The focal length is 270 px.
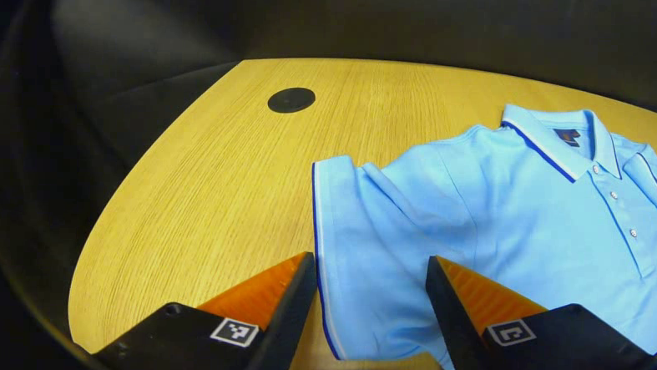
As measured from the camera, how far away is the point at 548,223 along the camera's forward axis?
0.147 m

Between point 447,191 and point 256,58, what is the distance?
359 mm

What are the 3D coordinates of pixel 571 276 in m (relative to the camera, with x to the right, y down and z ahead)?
(0.159, 0.080, 0.115)

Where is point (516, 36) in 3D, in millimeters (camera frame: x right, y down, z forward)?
(254, -231, 245)

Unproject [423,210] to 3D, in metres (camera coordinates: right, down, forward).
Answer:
(0.064, 0.020, 0.173)

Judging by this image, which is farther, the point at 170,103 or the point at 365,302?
the point at 170,103

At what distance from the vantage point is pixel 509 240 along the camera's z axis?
0.147 metres

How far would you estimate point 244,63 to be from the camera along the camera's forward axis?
366 millimetres

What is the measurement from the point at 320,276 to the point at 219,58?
407 mm

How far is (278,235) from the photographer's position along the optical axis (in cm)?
17.0

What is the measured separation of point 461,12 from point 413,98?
0.532ft

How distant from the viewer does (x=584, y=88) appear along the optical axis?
0.268 metres

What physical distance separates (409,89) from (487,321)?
0.277 metres

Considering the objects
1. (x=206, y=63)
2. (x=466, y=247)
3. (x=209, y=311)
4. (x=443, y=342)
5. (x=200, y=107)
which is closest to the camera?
(x=209, y=311)

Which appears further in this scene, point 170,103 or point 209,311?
point 170,103

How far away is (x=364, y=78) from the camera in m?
0.301

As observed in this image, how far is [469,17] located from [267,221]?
35.7 centimetres

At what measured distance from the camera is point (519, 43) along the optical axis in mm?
253

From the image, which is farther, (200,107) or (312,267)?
(200,107)

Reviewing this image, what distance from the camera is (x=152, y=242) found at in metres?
0.169

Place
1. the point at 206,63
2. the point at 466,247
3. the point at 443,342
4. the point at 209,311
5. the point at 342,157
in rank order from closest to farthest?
the point at 209,311
the point at 443,342
the point at 466,247
the point at 342,157
the point at 206,63

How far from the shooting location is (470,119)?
0.236m

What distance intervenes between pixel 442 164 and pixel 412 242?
3.20 inches
